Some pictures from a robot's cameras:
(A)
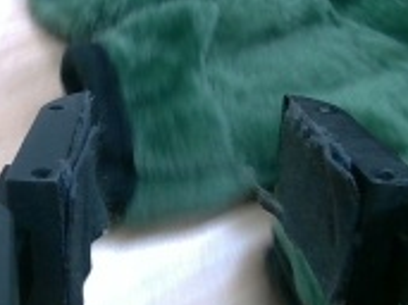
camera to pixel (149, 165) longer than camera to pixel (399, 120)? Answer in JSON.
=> {"estimate": false}
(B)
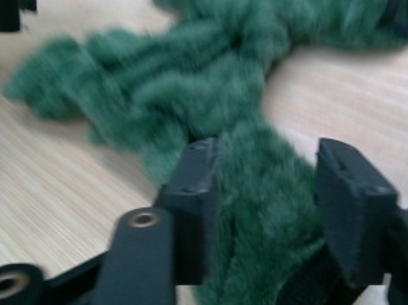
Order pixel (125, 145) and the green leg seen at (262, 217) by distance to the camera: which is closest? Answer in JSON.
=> {"estimate": "green leg seen at (262, 217)"}
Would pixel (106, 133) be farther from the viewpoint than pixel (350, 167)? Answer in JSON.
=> {"estimate": true}
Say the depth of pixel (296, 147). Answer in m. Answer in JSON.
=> {"estimate_m": 0.153}
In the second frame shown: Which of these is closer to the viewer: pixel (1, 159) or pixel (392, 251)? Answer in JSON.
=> {"estimate": "pixel (392, 251)"}
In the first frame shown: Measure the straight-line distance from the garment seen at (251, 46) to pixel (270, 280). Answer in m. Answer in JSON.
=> {"estimate_m": 0.076}
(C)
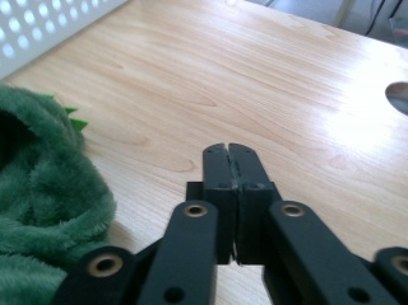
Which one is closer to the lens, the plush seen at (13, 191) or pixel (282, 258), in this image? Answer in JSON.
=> {"estimate": "pixel (282, 258)"}
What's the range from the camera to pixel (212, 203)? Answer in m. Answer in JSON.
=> {"estimate_m": 0.081}
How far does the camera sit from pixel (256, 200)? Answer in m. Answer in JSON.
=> {"estimate_m": 0.080}
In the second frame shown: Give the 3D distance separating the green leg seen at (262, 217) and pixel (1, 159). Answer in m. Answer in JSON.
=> {"estimate_m": 0.169}
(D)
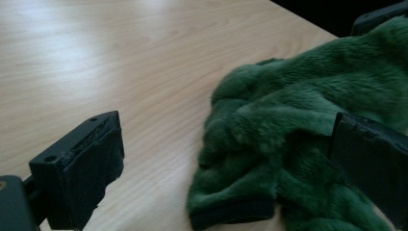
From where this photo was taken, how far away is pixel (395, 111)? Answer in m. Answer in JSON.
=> {"estimate_m": 0.110}
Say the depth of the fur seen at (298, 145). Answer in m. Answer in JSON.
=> {"estimate_m": 0.127}
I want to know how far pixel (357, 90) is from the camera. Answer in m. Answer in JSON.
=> {"estimate_m": 0.115}
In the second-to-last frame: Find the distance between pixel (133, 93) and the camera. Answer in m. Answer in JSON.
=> {"estimate_m": 0.238}
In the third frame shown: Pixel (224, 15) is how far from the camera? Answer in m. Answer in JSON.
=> {"estimate_m": 0.320}
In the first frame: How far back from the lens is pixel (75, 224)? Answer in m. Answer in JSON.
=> {"estimate_m": 0.080}
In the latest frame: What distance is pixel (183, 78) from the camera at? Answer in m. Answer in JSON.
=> {"estimate_m": 0.234}
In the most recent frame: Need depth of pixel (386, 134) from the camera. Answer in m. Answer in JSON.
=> {"estimate_m": 0.066}
